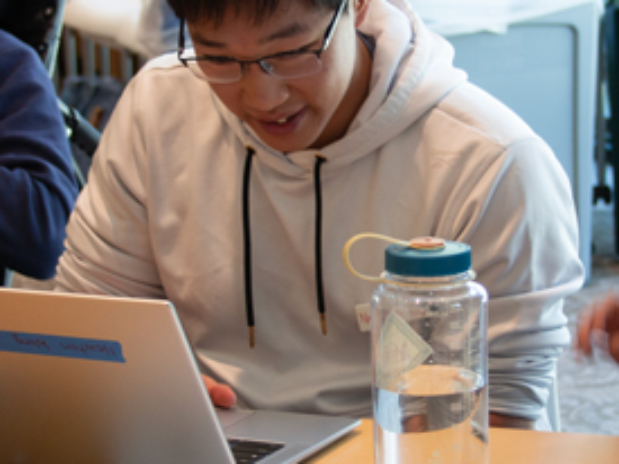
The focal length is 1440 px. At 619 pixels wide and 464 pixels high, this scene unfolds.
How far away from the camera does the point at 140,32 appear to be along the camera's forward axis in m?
3.85

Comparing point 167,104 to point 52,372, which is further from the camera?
point 167,104

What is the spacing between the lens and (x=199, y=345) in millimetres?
1555

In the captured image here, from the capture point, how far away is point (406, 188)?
1.44m

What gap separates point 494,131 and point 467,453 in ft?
1.37

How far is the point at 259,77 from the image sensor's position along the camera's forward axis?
132 centimetres

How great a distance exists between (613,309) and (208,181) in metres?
0.48

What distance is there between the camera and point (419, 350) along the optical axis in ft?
3.58

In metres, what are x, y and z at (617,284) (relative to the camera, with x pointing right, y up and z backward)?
(0.75, -0.13, -3.47)

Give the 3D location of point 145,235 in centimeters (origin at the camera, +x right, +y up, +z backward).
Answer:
(-18, 0, -158)

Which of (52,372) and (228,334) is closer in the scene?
(52,372)

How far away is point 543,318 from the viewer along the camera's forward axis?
1.37 metres

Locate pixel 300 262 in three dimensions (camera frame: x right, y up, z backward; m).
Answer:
(-0.01, -0.03, -1.49)

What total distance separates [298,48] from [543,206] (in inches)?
11.4

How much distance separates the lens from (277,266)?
1.50m

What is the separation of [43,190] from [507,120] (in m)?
0.76

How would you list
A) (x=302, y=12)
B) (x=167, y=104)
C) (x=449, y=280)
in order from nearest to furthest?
(x=449, y=280)
(x=302, y=12)
(x=167, y=104)

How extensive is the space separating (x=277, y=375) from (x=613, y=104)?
2299mm

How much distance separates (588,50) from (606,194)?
690 mm

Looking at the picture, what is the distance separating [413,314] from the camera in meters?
1.10

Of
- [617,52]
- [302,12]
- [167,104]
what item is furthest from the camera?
[617,52]

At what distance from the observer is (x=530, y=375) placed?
1.37 meters
